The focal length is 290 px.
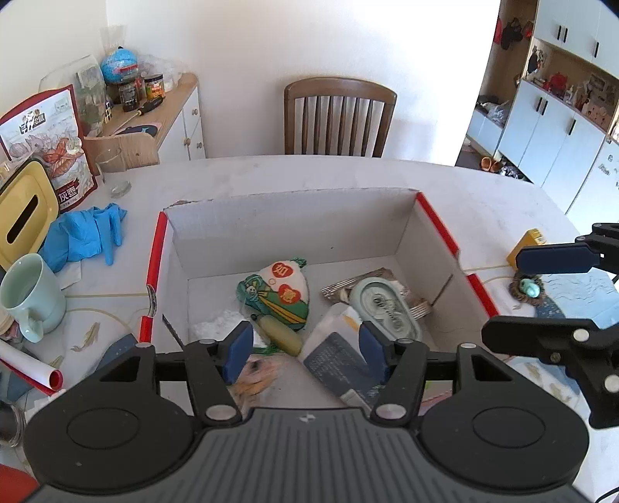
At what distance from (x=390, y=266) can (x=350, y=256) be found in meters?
0.057

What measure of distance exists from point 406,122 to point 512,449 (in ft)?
4.599

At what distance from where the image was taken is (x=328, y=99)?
1016 mm

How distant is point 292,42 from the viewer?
0.862 metres

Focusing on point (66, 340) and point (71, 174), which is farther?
point (71, 174)

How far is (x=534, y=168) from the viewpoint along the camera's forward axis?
72.03 inches

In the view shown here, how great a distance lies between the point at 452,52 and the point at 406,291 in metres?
1.262

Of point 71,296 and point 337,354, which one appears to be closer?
point 337,354

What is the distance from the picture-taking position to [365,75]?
1.002 m

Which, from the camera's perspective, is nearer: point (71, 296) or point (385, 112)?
point (71, 296)

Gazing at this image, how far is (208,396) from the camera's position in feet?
0.220

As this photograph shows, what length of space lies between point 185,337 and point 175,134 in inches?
23.52

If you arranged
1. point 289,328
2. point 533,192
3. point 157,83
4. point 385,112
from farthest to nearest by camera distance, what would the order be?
point 385,112, point 157,83, point 533,192, point 289,328

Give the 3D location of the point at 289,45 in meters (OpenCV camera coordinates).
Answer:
(-0.065, -0.792, 0.869)

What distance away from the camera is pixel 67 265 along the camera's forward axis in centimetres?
32.3

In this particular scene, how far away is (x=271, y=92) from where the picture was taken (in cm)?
100.6

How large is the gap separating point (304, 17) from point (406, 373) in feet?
3.795

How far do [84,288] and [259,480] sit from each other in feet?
1.302

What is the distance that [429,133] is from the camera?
49.36 inches

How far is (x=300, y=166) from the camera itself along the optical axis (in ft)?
1.712

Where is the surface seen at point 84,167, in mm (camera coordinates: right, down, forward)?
(-414, -168, 401)

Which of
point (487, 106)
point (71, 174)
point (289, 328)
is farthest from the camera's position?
point (487, 106)

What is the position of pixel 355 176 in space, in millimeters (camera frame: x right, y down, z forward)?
(88, -150, 514)
